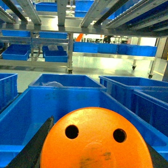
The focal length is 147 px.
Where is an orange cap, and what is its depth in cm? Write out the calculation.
Pixel: (95, 146)
Endpoints: (44, 140), (144, 140)
Apparent span = 144 - 44 = 100 px
Physical span ≈ 4.3 cm
Depth = focal length · physical span / apparent span = 147 · 4.3 / 100 = 6.3 cm
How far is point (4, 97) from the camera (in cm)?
81.4
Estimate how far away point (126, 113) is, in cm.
39.6
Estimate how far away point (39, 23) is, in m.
0.88
